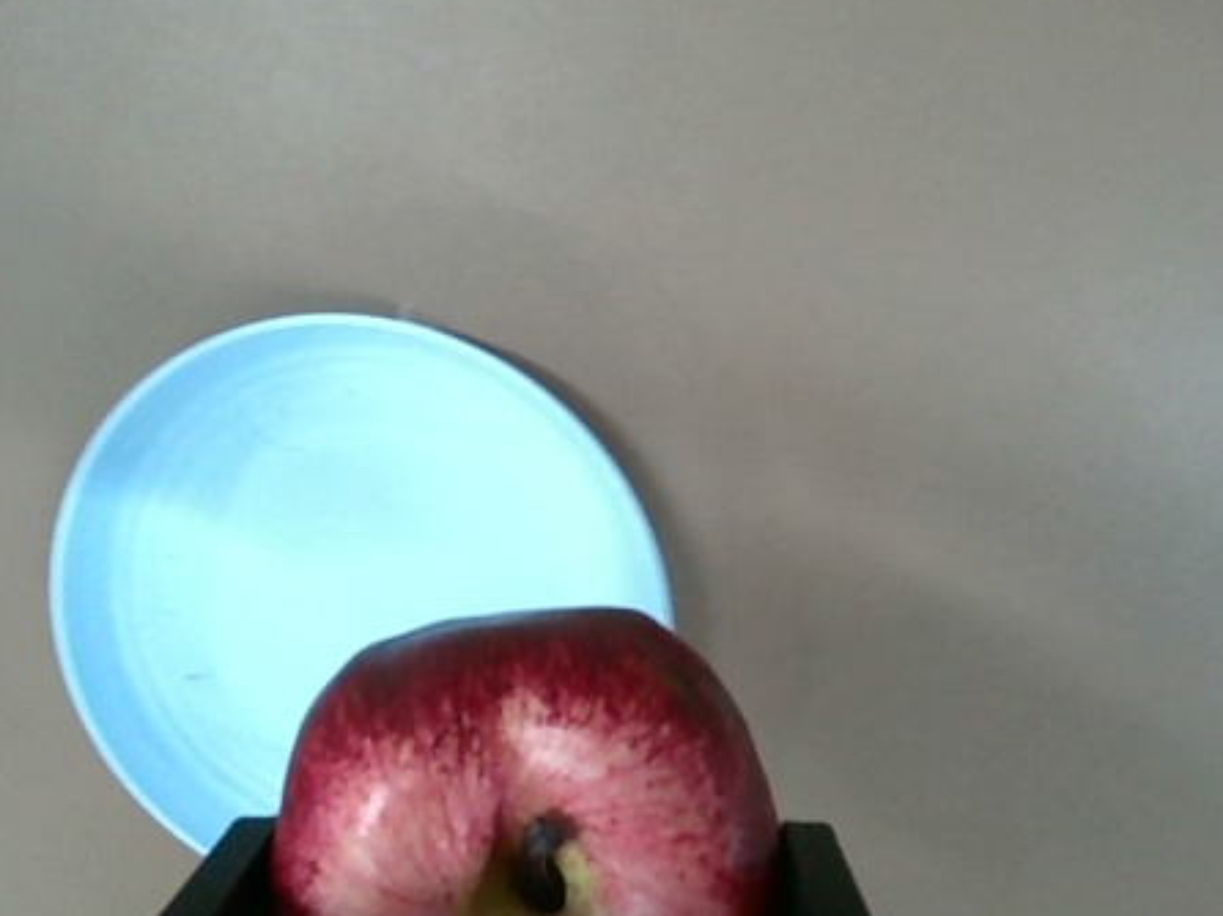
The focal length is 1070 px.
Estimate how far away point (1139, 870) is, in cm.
35.7
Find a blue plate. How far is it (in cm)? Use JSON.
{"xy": [324, 486], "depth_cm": 34.4}
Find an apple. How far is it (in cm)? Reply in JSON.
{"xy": [525, 832], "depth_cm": 13.6}
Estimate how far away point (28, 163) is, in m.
0.332
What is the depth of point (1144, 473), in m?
0.324
